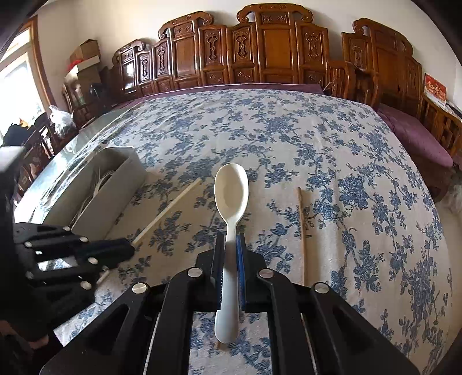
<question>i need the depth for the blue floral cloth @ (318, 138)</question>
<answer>29.5cm.</answer>
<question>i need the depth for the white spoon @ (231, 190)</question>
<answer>16.6cm.</answer>
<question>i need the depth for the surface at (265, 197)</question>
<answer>21.8cm.</answer>
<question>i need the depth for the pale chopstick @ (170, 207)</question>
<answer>22.7cm.</answer>
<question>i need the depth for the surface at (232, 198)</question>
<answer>16.2cm.</answer>
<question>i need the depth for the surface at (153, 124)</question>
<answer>44.7cm.</answer>
